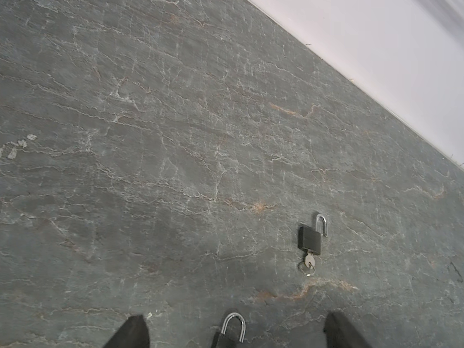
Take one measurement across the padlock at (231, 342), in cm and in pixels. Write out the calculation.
Actual size: about 3.2 cm
Edge pixels: (213, 338), (243, 346)
Size in pixels = sqrt((243 - 213)^2 + (346 - 338)^2) = 31 px
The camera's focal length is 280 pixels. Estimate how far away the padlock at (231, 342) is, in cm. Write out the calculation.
Depth = focal length * actual size / size in pixels = 280 * 3.2 / 31 = 28.9 cm
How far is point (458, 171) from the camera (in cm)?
71.6
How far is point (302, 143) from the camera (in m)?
0.454
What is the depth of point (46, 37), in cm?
30.5
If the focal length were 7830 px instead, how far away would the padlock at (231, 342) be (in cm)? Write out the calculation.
Depth = focal length * actual size / size in pixels = 7830 * 3.2 / 31 = 808.3 cm
